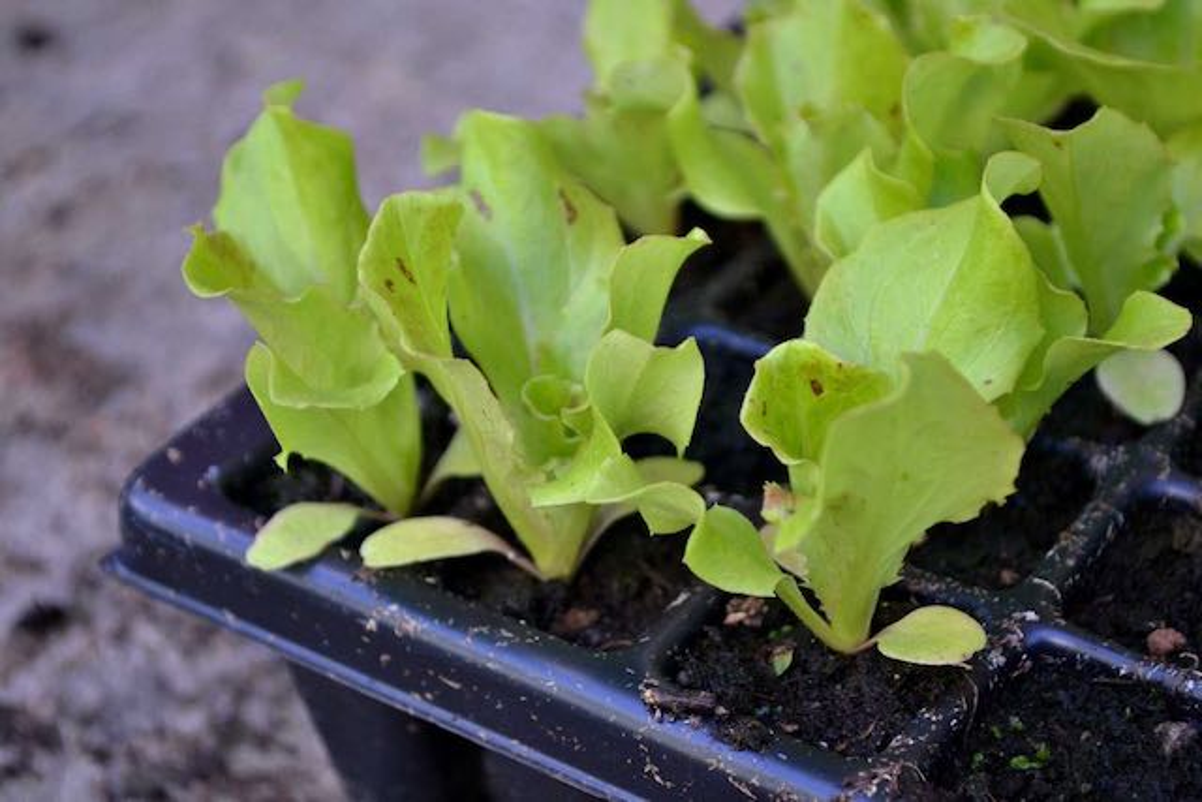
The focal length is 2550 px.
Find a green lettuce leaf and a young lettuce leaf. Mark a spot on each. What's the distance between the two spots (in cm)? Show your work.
Green lettuce leaf: pixel (539, 339), depth ~ 34.2 cm
Young lettuce leaf: pixel (307, 320), depth ~ 32.8 cm
Offset across the image ~ 3.0 cm
Depth offset = 34.2 - 32.8 = 1.4 cm
Distance = sqrt(offset across the image**2 + depth offset**2) = sqrt(3.0**2 + 1.4**2) = 3.3 cm
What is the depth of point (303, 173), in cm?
35.0
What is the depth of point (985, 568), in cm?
34.7
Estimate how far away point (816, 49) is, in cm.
37.4
